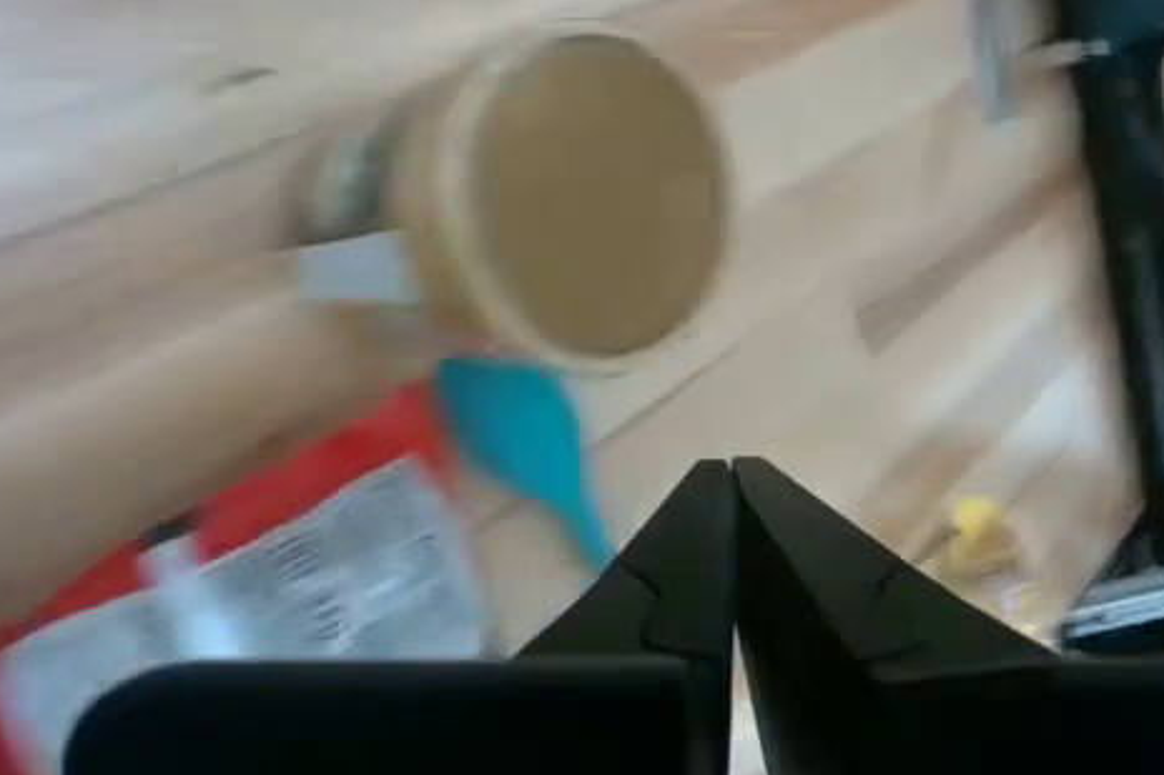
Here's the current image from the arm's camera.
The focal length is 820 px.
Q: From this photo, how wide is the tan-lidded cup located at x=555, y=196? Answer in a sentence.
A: A gripper closing on the tan-lidded cup located at x=555, y=196 needs an opening of about 6.0 cm.
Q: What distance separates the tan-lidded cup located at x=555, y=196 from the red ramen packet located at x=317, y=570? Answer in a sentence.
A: The tan-lidded cup located at x=555, y=196 and the red ramen packet located at x=317, y=570 sit about 11.1 cm from each other.
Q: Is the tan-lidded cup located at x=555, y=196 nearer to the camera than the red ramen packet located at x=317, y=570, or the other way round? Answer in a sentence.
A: In the comparison between the red ramen packet located at x=317, y=570 and the tan-lidded cup located at x=555, y=196, the closer to the camera is the tan-lidded cup.
